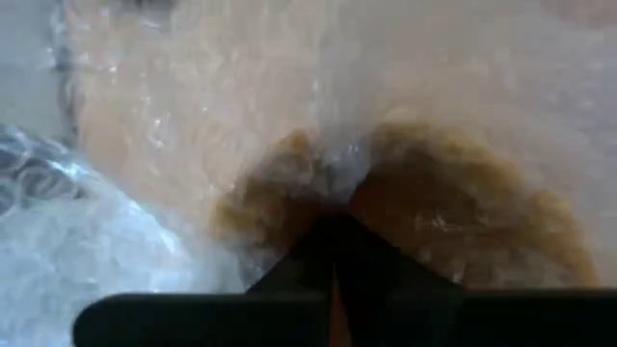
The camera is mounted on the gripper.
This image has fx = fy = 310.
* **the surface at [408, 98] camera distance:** 0.103 meters.
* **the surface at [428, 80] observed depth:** 0.103 meters.
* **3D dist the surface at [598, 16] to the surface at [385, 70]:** 0.094 meters.
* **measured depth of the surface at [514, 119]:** 0.097 meters.
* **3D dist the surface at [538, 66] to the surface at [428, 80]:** 0.033 meters.
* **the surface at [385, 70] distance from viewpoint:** 0.107 meters.
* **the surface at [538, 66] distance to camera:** 0.097 meters.
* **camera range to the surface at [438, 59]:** 0.103 meters.
